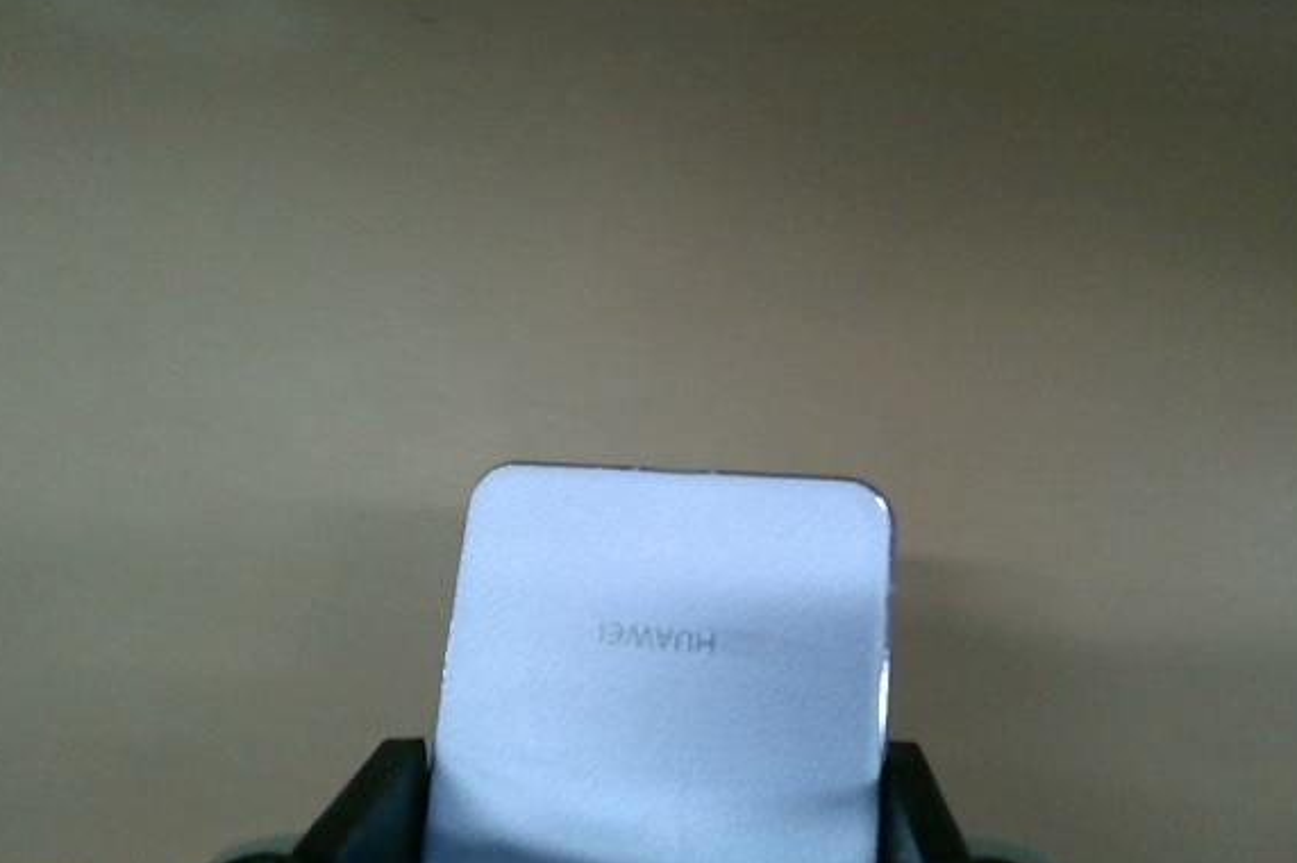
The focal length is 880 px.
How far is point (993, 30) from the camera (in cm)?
27.7
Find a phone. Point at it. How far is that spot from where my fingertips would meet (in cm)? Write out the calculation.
Where the fingertips would meet: pixel (658, 775), depth ≈ 16.4 cm
Phone: pixel (653, 827), depth ≈ 14.0 cm
Forward = object depth - fingertip depth = 14.0 - 16.4 = -2.4 cm
Right of the fingertips ≈ 0.1 cm
Down from the fingertips ≈ 0.0 cm
Straight-line distance = sqrt(forward^2 + right^2 + down^2) = sqrt((-2.4)^2 + 0.1^2 + 0.0^2) = 2.4 cm
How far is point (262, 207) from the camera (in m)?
0.277
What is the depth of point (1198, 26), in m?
0.275
